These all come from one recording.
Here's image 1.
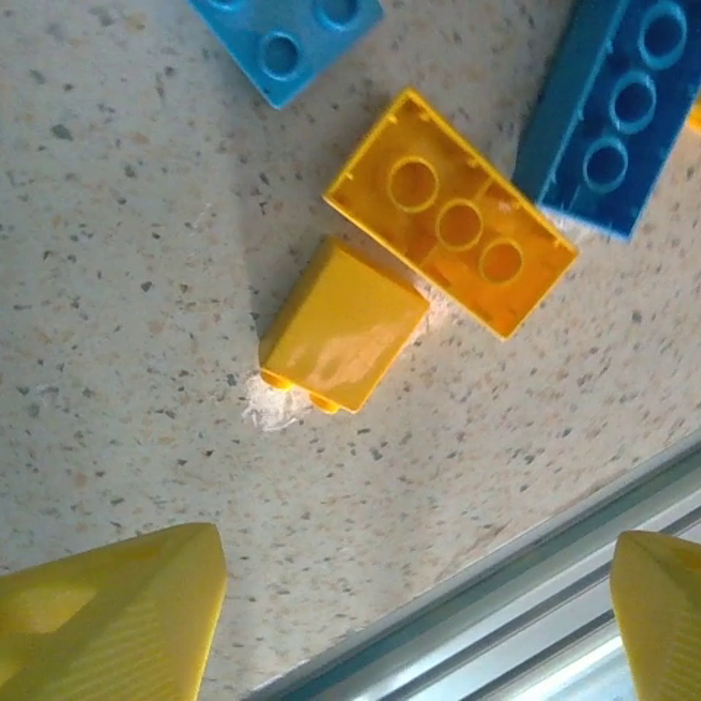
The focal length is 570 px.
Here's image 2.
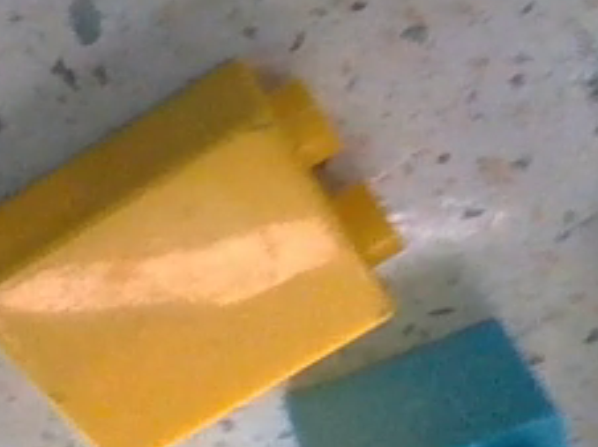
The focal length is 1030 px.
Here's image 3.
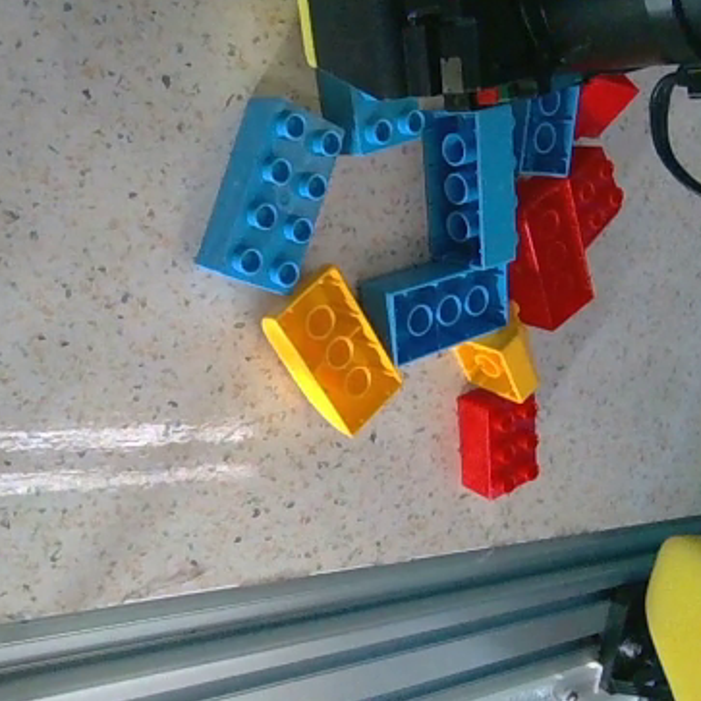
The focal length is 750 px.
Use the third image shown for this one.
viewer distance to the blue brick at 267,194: 26 cm
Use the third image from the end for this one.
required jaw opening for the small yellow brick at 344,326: 3 cm
